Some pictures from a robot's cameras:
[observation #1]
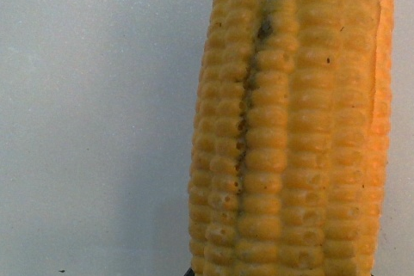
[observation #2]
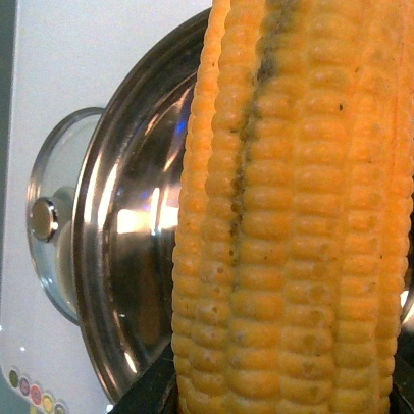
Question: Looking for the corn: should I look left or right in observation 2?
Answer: right

